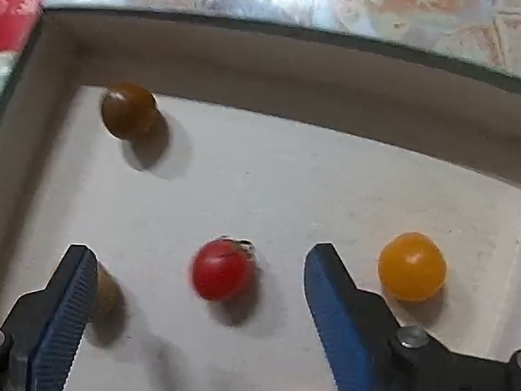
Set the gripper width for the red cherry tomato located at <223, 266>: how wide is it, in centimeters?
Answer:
Somewhere near 2.0 cm.
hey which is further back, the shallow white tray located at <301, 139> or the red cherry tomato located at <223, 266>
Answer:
That would be the shallow white tray.
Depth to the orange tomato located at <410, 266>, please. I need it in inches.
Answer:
4.3 in.
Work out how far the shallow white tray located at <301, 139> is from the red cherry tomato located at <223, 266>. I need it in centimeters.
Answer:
~5.3 cm
